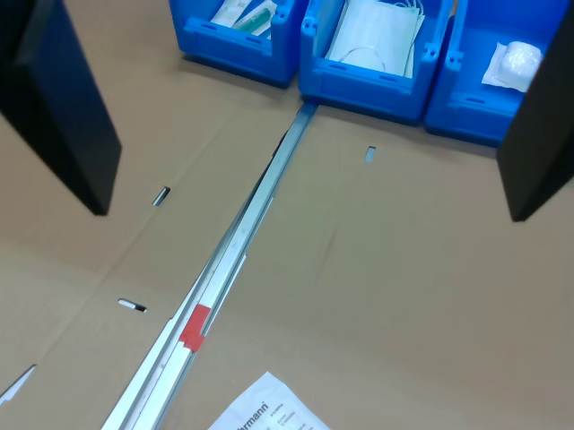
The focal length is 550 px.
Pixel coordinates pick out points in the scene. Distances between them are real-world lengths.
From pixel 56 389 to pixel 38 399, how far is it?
0.048ft

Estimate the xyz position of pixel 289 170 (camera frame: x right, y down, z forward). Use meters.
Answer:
(0.000, -0.047, 0.607)

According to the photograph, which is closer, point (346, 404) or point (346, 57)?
point (346, 404)

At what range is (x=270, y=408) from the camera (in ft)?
1.314

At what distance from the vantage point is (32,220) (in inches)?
21.18

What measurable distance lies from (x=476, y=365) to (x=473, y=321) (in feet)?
0.143

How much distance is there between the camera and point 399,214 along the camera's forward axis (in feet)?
1.886

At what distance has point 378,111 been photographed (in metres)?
0.664

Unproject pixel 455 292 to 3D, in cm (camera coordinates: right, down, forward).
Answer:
(15.3, 7.3, 51.5)

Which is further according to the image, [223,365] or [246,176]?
[246,176]

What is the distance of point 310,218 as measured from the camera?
563 millimetres

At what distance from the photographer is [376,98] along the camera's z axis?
648mm

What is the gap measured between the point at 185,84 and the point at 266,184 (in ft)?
0.648

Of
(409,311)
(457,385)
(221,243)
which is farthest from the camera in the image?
(221,243)

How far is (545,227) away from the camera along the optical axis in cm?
57.5

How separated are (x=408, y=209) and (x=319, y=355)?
0.197m

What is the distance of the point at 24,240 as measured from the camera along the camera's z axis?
0.521m
